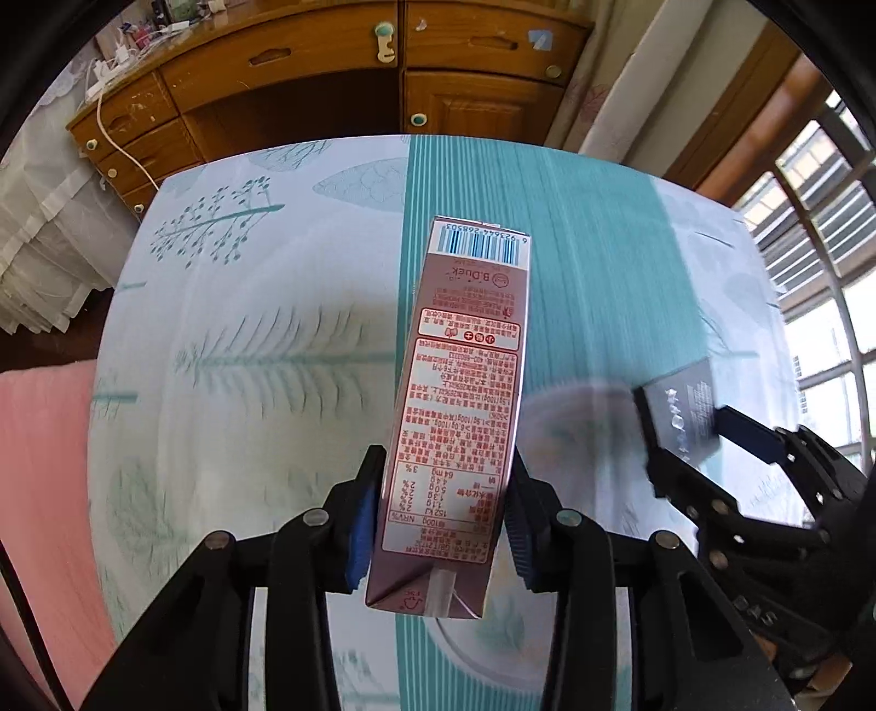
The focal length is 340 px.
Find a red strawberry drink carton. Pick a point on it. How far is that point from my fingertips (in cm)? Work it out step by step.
Where the fingertips would meet: pixel (435, 457), depth ≈ 13.1 cm
Red strawberry drink carton: pixel (460, 394), depth ≈ 9.5 cm
Ahead = object depth − fingertip depth = 9.5 − 13.1 = -3.6 cm
Right of the fingertips ≈ 0.7 cm
Down from the fingertips ≈ -2.8 cm
Straight-line distance = √(ahead² + right² + down²) = √((-3.6)² + 0.7² + (-2.8)²) = 4.6 cm
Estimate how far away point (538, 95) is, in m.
0.499
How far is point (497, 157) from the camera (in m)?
0.223
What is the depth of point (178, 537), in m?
0.137
